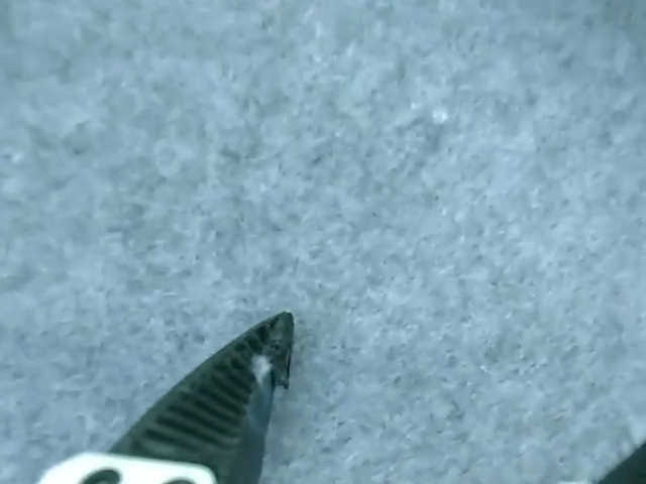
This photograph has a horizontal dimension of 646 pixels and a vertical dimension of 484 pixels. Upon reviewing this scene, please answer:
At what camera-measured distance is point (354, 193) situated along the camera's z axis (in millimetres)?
123

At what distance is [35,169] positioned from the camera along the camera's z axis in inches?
4.22

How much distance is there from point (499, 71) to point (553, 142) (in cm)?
2.7

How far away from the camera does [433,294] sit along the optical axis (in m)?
0.129

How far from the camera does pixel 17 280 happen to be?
108 millimetres

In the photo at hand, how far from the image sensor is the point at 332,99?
0.396ft

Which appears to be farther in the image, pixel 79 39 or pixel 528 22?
pixel 528 22

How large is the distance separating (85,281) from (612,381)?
0.509ft

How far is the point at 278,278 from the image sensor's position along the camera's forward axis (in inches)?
4.71

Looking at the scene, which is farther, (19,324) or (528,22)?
(528,22)

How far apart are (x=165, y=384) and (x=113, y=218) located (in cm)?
4.4

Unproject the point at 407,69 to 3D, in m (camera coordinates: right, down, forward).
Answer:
(0.020, -0.047, 0.125)

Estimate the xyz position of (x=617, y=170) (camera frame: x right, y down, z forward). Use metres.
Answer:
(0.087, -0.022, 0.140)

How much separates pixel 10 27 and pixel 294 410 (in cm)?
11.7

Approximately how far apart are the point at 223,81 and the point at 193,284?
5.2 centimetres

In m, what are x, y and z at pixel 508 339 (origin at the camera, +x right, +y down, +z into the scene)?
(0.051, 0.029, 0.135)

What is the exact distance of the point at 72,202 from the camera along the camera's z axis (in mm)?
109

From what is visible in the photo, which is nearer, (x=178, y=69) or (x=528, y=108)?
(x=178, y=69)

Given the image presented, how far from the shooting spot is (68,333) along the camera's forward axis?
110 mm

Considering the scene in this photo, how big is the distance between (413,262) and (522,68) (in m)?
0.065

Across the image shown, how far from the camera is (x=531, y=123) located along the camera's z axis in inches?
5.26
